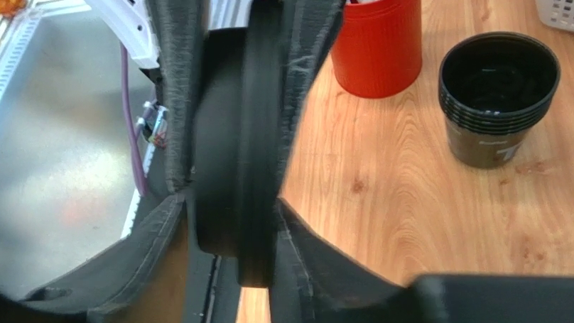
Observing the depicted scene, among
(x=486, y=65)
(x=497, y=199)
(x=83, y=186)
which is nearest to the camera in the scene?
(x=486, y=65)

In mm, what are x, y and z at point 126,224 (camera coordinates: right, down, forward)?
(-205, 81, 563)

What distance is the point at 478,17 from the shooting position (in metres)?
0.600

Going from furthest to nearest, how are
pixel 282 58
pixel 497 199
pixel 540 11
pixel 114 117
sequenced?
1. pixel 114 117
2. pixel 540 11
3. pixel 497 199
4. pixel 282 58

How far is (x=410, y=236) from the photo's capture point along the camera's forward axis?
48.5cm

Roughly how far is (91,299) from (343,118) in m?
0.521

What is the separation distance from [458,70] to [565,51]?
0.186 meters

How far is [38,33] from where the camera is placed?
32.43 inches

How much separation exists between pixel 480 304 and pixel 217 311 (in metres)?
0.493

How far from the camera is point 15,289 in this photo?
0.554 meters

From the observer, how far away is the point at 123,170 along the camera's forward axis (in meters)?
0.608

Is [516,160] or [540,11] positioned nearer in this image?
[516,160]

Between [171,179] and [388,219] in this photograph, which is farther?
[388,219]

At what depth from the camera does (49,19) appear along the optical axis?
835 millimetres

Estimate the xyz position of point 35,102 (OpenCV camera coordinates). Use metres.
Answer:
(-0.428, -0.100, 0.726)

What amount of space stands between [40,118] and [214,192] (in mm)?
707

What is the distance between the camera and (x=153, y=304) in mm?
76

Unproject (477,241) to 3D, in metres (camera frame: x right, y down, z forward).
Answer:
(0.180, 0.077, 0.468)

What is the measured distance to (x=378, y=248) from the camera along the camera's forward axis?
48.5 centimetres

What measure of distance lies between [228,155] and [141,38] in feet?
1.267

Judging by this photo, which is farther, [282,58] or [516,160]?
[516,160]

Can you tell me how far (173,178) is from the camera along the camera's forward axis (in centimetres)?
11.9

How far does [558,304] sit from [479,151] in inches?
17.82
